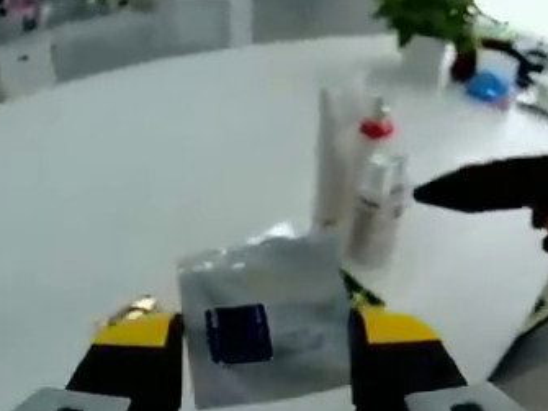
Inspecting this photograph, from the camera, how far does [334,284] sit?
0.449 feet

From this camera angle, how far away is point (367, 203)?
0.319 m

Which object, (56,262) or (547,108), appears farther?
(547,108)

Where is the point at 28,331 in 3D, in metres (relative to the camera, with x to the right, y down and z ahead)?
(-0.240, 0.135, 0.267)

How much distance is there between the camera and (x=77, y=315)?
0.964 feet

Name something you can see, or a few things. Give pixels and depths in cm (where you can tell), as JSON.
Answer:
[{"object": "white worktop", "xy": [123, 172], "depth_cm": 49.8}, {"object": "clear sachet", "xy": [262, 316]}, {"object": "potted plant", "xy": [429, 17], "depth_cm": 78.5}, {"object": "tube", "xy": [332, 156], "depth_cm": 31.6}]

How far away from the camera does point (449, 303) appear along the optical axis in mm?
315

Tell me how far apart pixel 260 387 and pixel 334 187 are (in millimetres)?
243

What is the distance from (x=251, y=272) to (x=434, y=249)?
31.4 cm

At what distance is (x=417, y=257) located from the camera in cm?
36.9

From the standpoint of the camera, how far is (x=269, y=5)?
307.2 cm

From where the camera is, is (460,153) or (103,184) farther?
(460,153)

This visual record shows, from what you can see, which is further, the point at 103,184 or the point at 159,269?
the point at 103,184

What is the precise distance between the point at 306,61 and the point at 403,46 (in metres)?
0.314

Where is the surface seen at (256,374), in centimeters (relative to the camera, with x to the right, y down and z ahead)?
(-0.6, 6.5, 12.2)

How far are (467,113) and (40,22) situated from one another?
4430 millimetres

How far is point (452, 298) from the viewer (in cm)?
32.0

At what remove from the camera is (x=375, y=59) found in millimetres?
1090
